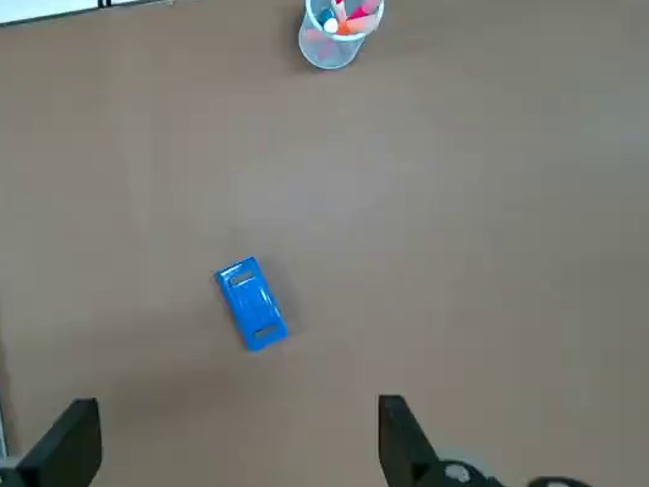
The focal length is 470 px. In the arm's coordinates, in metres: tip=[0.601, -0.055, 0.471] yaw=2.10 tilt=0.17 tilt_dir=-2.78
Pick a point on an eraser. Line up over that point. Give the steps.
Eraser: at (249, 304)
Going straight down, the gripper lands at: (254, 295)
Gap right in the picture ≈ -0.005 m
Gap up in the picture ≈ -0.011 m
Picture right, in the arm's axes = (cos(yaw), sin(yaw)) = (cos(2.10), sin(2.10)) = (-0.505, 0.863)
Picture up, in the arm's axes = (-sin(yaw), cos(yaw)) = (-0.863, -0.505)
Move = gap right * picture right + gap up * picture up = -0.005 * (-0.505, 0.863) + (-0.011) * (-0.863, -0.505) = (0.012, 0.001) m
Goal = tip + move = (0.601, -0.055) + (0.012, 0.001) = (0.613, -0.054) m
Distance to move = sqrt(0.012^2 + 0.001^2) = 0.012 m
Lined up before moving (within 0.02 m)? 0.012 < 0.02, so yes
